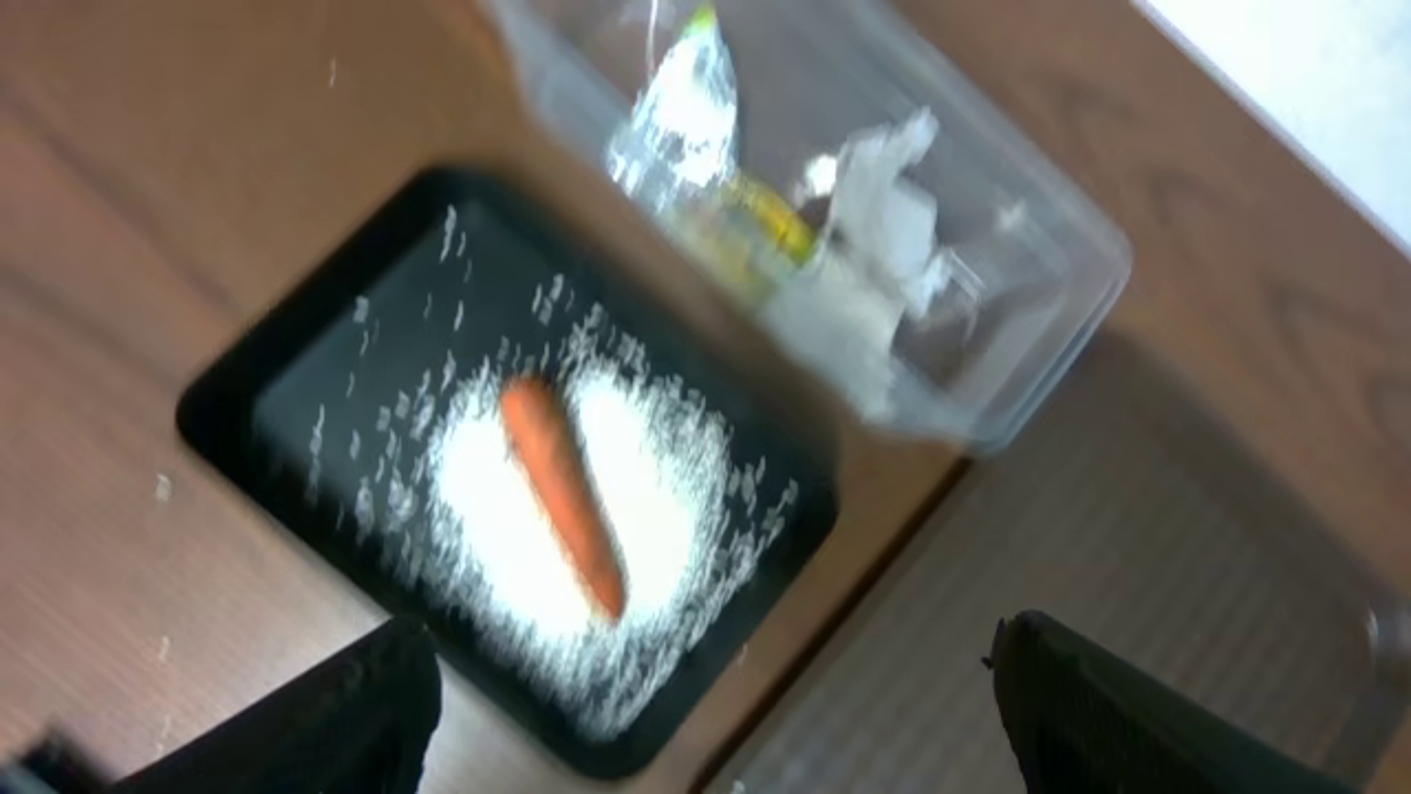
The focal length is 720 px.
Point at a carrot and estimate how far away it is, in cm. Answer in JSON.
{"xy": [532, 411], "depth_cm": 35.2}
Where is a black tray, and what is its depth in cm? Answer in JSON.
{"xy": [272, 382], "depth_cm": 35.5}
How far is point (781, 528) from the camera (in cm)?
39.2
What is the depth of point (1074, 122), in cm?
47.2
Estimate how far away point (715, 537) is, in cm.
38.4
